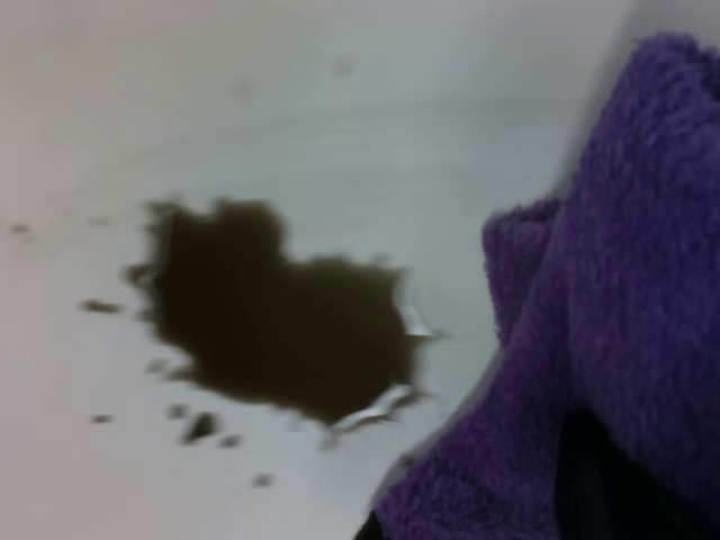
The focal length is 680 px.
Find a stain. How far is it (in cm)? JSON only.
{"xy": [282, 321], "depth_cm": 14.8}
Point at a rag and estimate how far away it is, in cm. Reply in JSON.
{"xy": [630, 282], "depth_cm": 11.4}
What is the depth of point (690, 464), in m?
0.111
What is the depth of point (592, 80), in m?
0.126
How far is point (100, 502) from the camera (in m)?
0.167
